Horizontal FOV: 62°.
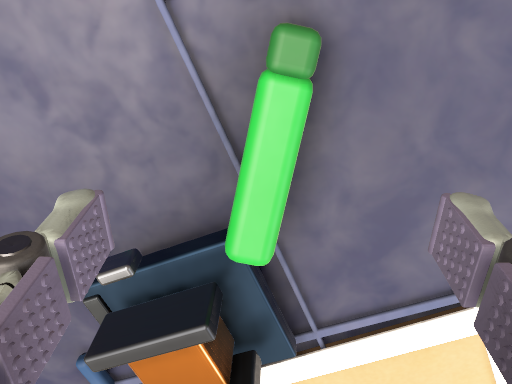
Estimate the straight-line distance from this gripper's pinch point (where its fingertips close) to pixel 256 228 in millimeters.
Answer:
133

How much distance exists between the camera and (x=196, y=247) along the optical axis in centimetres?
31.3

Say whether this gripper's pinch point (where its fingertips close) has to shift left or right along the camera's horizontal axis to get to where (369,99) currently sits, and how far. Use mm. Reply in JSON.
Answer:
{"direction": "right", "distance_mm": 71}

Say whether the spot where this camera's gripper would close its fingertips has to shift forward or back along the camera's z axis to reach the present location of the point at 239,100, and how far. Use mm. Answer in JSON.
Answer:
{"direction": "forward", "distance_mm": 146}

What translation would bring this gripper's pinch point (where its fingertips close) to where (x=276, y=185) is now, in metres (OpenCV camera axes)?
(0.008, -0.013, 0.124)

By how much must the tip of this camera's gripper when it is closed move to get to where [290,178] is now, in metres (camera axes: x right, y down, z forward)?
(0.017, -0.017, 0.128)

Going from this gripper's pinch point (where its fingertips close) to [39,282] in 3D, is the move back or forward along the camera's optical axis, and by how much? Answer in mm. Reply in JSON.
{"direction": "back", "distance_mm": 40}

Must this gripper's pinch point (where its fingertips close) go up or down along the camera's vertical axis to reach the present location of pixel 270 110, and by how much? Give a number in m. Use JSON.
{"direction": "up", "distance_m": 0.057}

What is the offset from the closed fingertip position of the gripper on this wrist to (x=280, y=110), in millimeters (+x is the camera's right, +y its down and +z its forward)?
(10, -57, 111)

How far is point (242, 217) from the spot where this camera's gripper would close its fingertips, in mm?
132

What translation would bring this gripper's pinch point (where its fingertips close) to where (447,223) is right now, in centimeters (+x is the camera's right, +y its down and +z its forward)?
(5.3, 0.1, -1.2)

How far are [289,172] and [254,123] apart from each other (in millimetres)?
38

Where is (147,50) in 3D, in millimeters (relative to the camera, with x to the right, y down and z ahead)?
(-70, -92, 273)

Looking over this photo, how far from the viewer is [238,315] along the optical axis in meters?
0.34

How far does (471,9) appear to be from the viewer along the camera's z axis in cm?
25.3

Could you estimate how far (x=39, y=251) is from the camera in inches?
4.19

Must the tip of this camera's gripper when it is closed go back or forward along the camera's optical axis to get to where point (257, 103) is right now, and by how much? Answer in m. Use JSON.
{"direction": "forward", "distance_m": 0.114}

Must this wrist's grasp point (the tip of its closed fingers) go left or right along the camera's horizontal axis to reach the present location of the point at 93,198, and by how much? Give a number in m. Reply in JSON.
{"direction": "left", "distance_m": 0.055}

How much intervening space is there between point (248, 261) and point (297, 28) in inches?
5.80

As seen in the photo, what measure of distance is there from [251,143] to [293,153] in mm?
27
